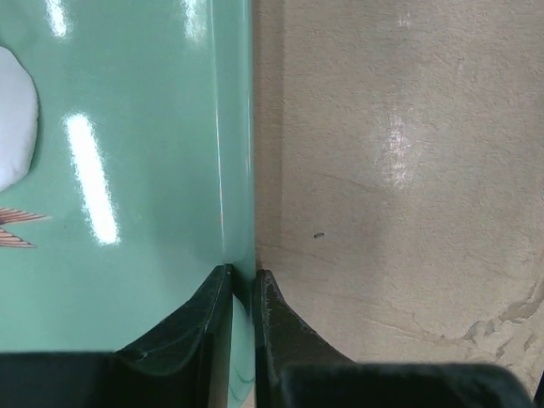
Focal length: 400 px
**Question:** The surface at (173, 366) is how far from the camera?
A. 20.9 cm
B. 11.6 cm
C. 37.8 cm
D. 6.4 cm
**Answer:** D

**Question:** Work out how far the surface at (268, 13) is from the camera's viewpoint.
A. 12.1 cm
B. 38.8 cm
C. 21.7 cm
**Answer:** A

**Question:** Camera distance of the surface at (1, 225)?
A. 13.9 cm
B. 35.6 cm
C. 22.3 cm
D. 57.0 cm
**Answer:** A

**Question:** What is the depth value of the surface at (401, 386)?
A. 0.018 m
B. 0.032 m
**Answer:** B

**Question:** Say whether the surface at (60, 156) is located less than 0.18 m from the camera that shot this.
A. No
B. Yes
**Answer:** B

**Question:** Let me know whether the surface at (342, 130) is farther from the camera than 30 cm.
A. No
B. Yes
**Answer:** A

